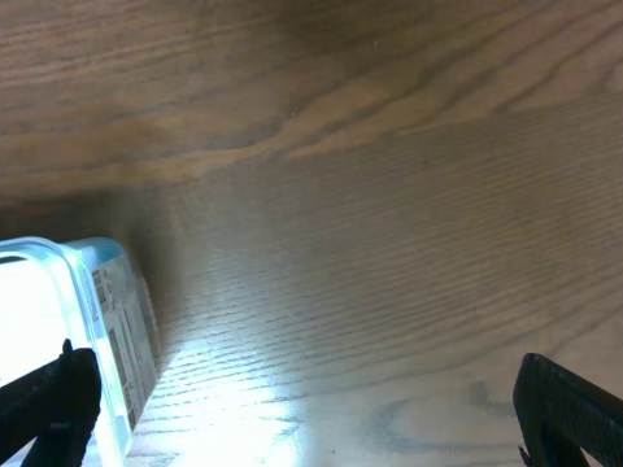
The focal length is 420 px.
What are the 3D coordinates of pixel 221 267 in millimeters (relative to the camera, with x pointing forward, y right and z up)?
(278, -60, -23)

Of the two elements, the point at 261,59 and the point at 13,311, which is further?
the point at 261,59

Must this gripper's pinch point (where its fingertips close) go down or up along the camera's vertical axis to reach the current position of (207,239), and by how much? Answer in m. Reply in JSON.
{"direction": "up", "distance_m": 0.031}

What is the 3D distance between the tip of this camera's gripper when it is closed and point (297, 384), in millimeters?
207

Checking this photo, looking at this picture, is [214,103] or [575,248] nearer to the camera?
[214,103]

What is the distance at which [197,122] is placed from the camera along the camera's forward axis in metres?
0.267

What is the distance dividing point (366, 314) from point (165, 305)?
13.5 centimetres

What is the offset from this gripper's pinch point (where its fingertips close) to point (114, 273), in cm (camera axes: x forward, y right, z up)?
(13.9, -10.9, 1.2)

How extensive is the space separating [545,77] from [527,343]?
18.3cm

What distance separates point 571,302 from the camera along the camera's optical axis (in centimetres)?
29.7

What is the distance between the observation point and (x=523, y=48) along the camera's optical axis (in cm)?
27.6

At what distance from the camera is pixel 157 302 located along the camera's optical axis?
0.278 metres

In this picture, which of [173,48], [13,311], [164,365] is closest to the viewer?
[13,311]

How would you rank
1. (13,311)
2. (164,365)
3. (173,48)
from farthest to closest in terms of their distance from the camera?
1. (164,365)
2. (173,48)
3. (13,311)

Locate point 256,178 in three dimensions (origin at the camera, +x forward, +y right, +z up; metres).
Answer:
(0.273, -0.036, 0.036)

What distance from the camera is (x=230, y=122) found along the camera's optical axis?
26.8cm

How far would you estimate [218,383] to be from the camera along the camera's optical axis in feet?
0.939

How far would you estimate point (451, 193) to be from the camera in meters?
0.283

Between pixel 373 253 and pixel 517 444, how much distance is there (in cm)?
17.9

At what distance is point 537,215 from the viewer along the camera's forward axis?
0.289 meters

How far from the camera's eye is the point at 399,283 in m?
0.287

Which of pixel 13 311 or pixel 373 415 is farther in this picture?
pixel 373 415

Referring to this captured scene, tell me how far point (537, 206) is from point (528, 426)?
232 mm

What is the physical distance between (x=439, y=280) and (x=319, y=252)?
8.5cm

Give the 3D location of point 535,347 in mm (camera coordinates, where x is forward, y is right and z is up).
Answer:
(299, 159, -81)

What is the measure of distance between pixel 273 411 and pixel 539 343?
0.635 feet

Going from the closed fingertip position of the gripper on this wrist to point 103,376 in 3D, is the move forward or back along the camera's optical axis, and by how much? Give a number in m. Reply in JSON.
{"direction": "forward", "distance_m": 0.103}
